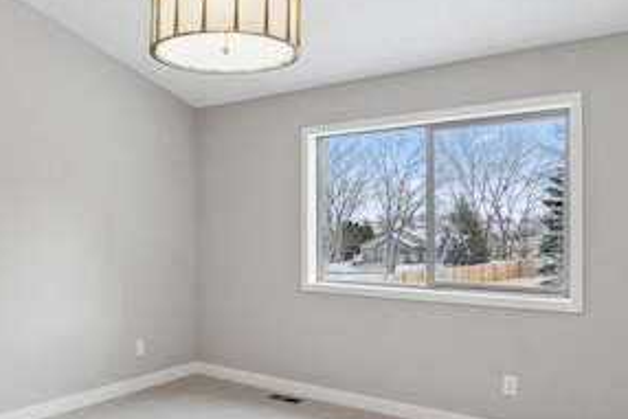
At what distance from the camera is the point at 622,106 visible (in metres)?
3.53

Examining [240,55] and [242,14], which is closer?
[242,14]

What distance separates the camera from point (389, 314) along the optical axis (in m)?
4.22

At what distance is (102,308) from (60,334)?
0.39 m

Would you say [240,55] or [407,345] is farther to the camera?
[407,345]

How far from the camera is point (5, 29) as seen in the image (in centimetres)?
363

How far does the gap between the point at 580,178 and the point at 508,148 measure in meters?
0.56

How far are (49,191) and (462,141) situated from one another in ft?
8.92

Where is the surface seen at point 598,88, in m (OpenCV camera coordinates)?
(1.48, -0.63, 3.60)

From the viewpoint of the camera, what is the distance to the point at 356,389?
4.33m

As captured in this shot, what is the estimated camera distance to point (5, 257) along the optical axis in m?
3.57

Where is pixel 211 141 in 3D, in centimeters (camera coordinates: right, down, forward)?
(-87, -55, 505)

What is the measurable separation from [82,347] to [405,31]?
292 centimetres

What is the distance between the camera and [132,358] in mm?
4458

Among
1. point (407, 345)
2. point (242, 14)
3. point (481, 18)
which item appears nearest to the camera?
point (242, 14)

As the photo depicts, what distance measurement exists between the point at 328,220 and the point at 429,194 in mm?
826

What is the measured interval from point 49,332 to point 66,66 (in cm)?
179

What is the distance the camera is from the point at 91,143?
418 centimetres

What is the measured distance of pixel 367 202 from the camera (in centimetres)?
462

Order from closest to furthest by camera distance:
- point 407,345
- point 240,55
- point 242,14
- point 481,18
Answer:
point 242,14 < point 240,55 < point 481,18 < point 407,345

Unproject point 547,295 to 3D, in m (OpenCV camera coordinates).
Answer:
(1.34, 0.52, 3.87)

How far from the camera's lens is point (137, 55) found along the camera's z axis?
14.1 ft

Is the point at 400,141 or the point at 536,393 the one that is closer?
the point at 536,393
